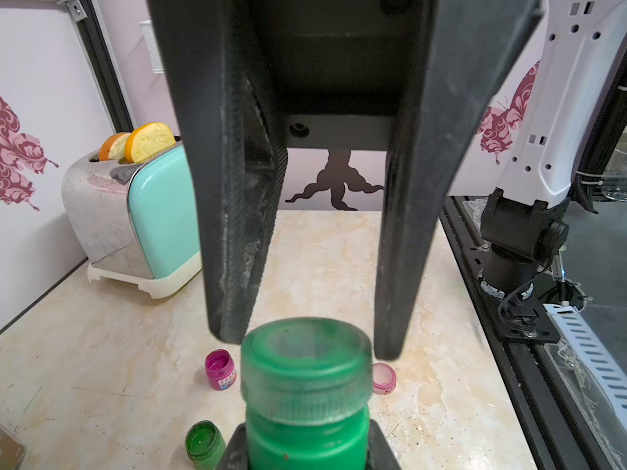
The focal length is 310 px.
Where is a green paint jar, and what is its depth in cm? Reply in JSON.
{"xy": [305, 356], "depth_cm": 7.3}
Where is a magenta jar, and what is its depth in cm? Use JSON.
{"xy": [219, 362], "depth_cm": 37.6}
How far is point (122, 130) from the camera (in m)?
0.747
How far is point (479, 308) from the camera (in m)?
0.449
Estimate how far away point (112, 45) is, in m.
0.673
